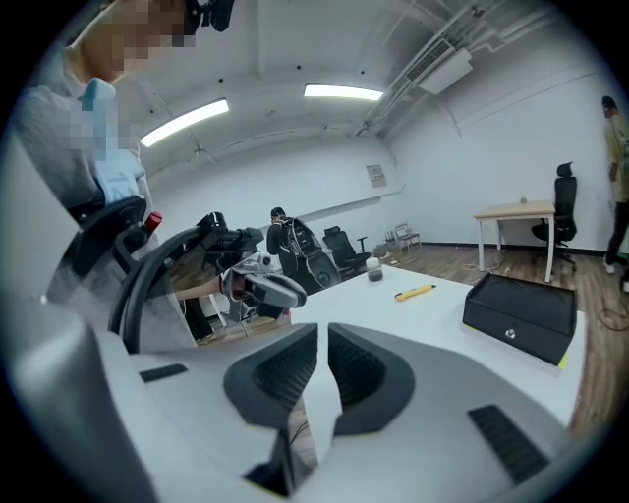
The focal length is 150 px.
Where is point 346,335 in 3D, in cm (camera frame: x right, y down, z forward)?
(1.6, 5.3, 8.4)

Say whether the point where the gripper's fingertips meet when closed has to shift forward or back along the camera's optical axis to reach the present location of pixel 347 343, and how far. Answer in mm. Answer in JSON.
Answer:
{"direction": "back", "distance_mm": 24}

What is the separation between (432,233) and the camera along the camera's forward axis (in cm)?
278.1

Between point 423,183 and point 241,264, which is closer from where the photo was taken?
point 241,264

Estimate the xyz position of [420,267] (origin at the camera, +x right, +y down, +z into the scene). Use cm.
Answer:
(161.2, 28.3, 214.3)

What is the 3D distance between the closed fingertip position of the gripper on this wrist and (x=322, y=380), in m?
0.285

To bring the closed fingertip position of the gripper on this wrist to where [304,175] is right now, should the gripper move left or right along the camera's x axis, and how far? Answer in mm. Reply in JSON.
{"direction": "left", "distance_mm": 306}

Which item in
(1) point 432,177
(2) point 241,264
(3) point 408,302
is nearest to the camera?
(2) point 241,264

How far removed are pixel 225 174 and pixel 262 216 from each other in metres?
1.105

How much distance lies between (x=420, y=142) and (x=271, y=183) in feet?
10.072

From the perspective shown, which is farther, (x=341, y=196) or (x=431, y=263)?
(x=341, y=196)

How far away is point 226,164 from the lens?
7.581 feet

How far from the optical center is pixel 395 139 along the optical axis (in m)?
2.758

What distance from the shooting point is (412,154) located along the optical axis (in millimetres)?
2573

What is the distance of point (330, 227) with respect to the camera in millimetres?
2941

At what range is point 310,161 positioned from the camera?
2704 millimetres

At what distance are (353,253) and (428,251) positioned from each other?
1.592 metres

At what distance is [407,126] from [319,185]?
7.653ft

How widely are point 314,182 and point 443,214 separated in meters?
2.644

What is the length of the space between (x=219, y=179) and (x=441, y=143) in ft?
13.538

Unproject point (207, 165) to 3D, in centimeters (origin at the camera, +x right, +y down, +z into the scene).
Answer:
(-213.9, -161.3, 221.2)

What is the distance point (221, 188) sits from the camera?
233.9 cm

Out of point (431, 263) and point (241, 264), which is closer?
point (241, 264)

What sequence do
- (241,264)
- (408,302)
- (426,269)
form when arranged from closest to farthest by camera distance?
1. (241,264)
2. (408,302)
3. (426,269)

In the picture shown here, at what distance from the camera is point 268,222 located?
2.622 meters

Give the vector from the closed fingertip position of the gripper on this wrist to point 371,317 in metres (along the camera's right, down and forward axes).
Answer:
(0.169, 0.164, 0.334)

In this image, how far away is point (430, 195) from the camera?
254.4 centimetres
